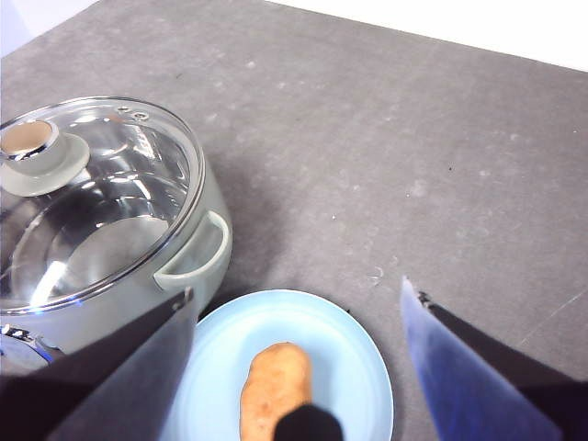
Input: After giving the photo a quarter turn to the right, is the gripper below or above the lid? Format: JSON
Output: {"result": "below"}
Input: If this photo were rotated 90 degrees clockwise, would the lid end up nearer the top or bottom? Format: JSON
Output: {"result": "top"}
